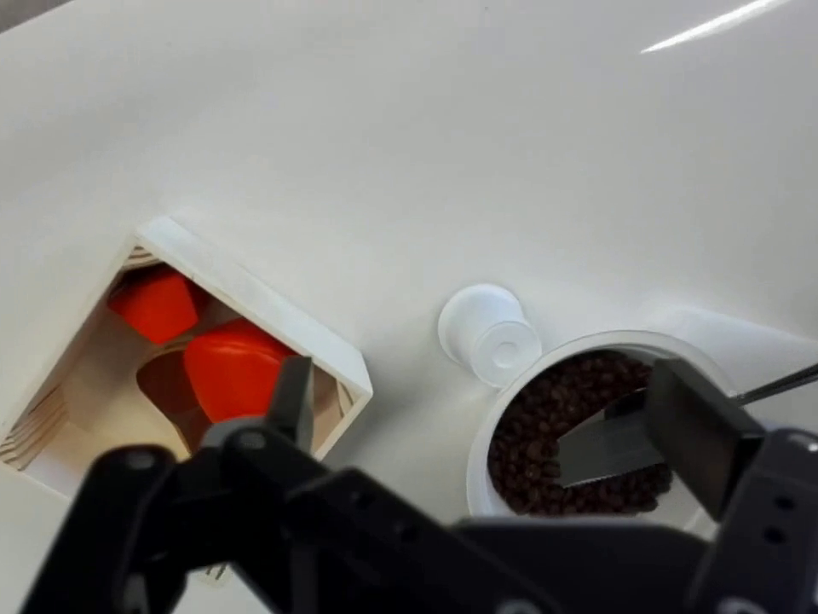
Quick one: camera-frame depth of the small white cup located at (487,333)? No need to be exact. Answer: 31 centimetres.
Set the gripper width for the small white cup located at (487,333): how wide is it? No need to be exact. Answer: 5 centimetres.
